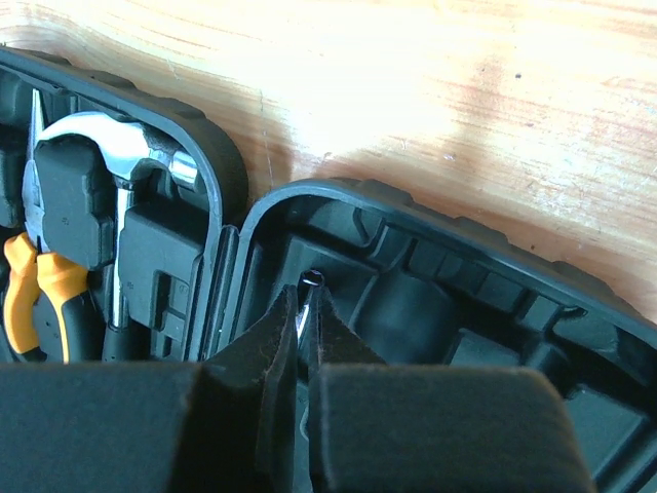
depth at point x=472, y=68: 4.4in
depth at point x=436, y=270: 5.2in
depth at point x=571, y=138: 4.4in
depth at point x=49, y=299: 7.5in
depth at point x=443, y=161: 4.9in
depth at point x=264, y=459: 2.4in
